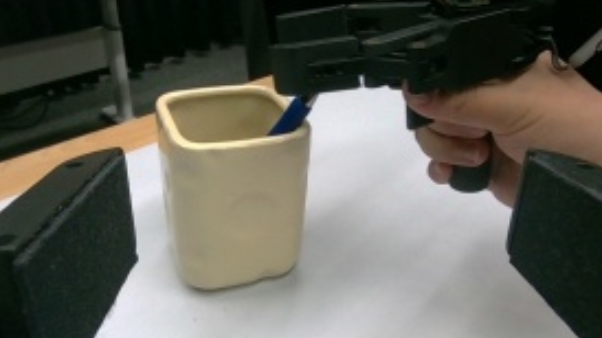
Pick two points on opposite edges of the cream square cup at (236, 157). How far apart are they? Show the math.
Physical size ≈ 12.8 cm
Opposite edges: (230, 85), (248, 282)
Size in the image = √((248 − 230)² + (282 − 85)²) = 198 px
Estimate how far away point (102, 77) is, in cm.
223.1
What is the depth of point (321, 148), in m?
0.485
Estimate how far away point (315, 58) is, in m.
0.215
